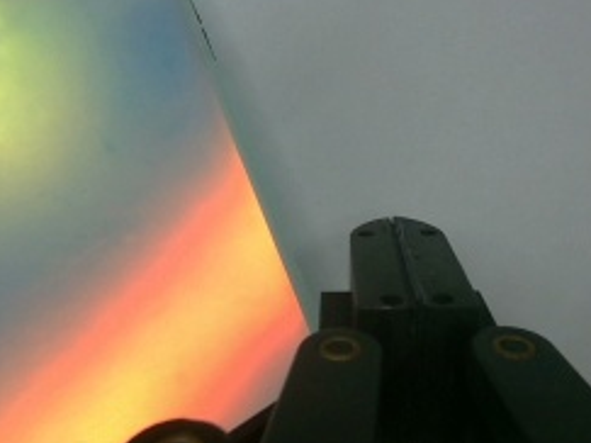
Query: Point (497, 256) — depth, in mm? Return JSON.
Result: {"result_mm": 113}
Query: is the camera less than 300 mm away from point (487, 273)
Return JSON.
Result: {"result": true}
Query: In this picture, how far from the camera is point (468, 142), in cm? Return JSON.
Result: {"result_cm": 12.6}
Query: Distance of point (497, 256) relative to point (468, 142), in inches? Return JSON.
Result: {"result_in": 1.2}
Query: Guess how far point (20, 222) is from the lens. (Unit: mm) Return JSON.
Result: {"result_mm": 103}
